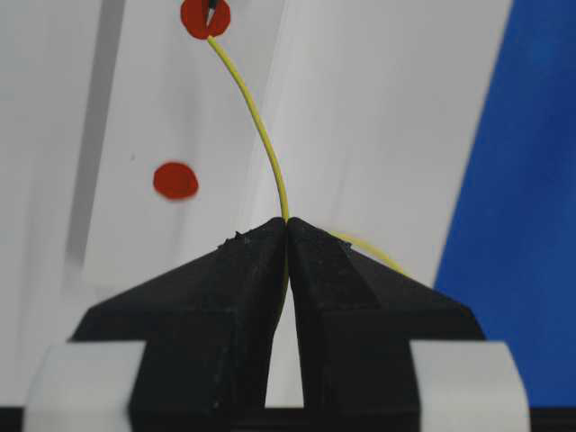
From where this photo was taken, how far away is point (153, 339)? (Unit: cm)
7.1 centimeters
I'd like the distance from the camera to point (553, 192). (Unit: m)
0.242 meters
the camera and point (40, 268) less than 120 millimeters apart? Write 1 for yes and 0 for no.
0
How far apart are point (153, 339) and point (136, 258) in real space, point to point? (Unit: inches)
5.8 inches
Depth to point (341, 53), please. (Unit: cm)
21.8 centimeters
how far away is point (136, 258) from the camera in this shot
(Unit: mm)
213 millimeters
